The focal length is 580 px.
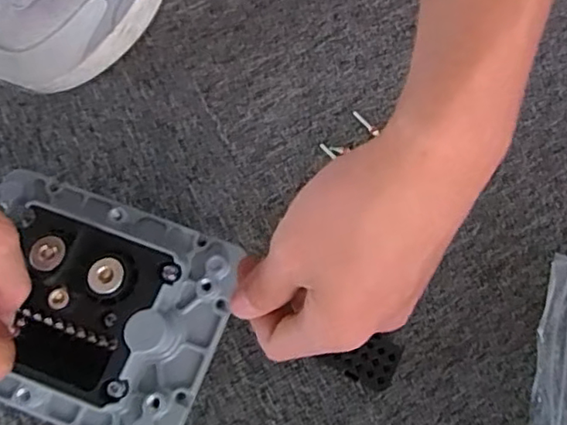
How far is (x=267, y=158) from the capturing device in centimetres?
39.4

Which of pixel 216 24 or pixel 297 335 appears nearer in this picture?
pixel 297 335

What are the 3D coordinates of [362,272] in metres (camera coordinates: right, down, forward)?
(0.030, 0.022, 0.217)

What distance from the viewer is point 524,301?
1.139 ft

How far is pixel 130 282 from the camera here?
1.064ft

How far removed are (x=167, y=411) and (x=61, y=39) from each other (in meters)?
0.236

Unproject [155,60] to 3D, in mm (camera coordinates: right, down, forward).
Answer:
(-91, -109, 424)

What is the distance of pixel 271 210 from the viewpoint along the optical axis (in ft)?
1.260

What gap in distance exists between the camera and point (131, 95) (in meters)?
0.419

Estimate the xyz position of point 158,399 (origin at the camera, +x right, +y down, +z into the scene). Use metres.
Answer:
(-0.061, 0.093, 0.319)

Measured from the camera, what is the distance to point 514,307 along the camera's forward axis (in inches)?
13.68

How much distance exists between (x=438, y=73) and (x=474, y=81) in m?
0.013

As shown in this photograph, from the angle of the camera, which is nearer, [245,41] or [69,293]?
[69,293]

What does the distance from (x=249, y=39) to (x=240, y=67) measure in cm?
2.4

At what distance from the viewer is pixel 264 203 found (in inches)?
15.19

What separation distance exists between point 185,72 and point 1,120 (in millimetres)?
129

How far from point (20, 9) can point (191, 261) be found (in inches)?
7.82

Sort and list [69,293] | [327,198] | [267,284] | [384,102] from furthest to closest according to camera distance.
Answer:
[384,102] → [69,293] → [267,284] → [327,198]

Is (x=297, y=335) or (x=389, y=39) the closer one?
(x=297, y=335)

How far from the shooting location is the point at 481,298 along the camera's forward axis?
352 millimetres

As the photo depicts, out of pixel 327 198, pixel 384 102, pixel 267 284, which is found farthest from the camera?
pixel 384 102

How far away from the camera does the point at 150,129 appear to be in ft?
1.346

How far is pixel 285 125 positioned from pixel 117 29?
0.437 ft
